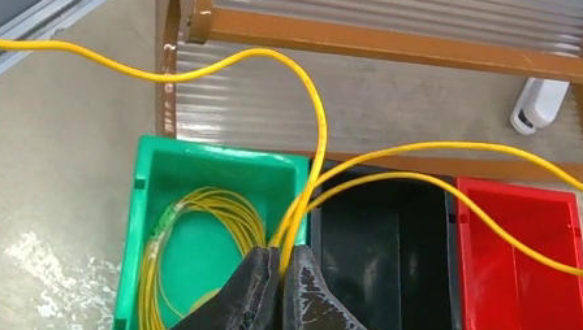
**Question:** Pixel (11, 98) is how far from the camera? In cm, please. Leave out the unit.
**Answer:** 43.4

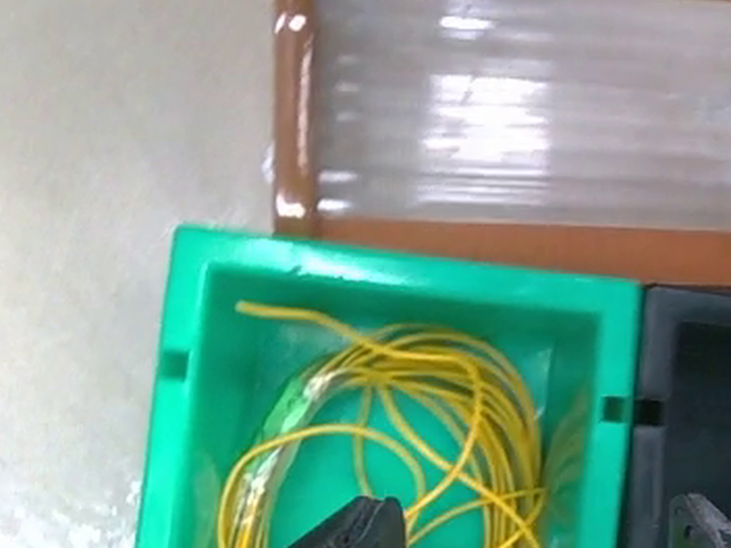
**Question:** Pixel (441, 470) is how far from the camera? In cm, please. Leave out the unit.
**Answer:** 30.0

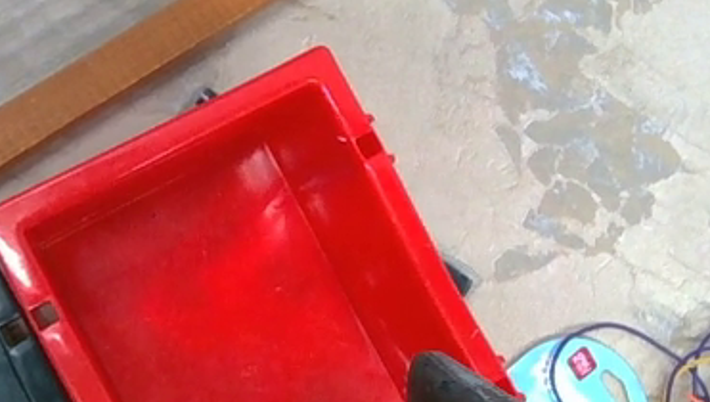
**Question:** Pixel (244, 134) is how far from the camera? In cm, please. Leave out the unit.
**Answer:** 27.4

